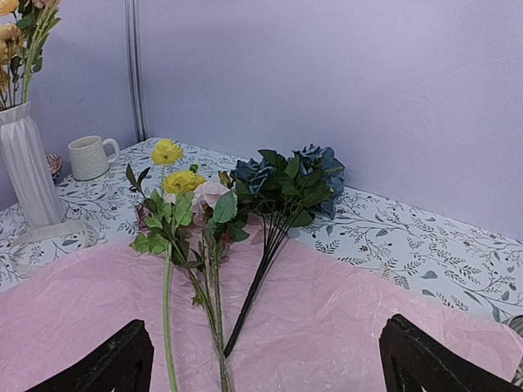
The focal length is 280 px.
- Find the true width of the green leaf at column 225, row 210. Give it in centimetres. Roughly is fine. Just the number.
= 3
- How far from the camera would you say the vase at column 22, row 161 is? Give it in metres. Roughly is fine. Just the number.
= 0.34
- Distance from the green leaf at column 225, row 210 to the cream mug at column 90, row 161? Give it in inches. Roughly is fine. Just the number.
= 16
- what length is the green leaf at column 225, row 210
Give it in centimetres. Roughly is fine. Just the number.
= 5
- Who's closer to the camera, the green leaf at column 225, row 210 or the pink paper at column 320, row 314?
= pink paper
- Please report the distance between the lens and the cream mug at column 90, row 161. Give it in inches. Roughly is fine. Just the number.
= 23
